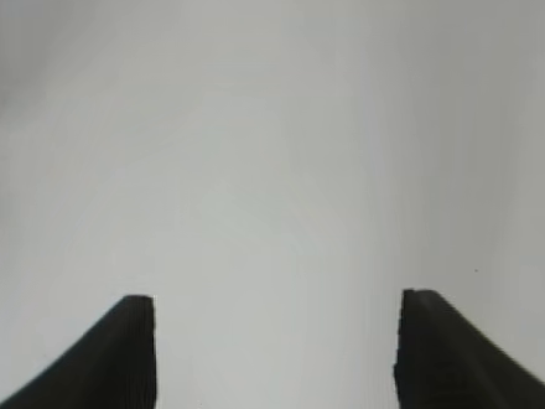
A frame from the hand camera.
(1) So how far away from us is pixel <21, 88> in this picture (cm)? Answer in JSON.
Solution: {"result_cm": 34.9}
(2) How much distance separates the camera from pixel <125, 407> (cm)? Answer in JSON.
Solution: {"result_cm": 10.0}
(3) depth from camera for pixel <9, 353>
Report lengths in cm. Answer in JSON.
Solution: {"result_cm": 36.9}
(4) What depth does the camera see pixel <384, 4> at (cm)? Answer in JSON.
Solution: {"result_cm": 32.9}
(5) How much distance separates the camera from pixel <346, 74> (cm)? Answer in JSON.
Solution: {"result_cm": 33.5}
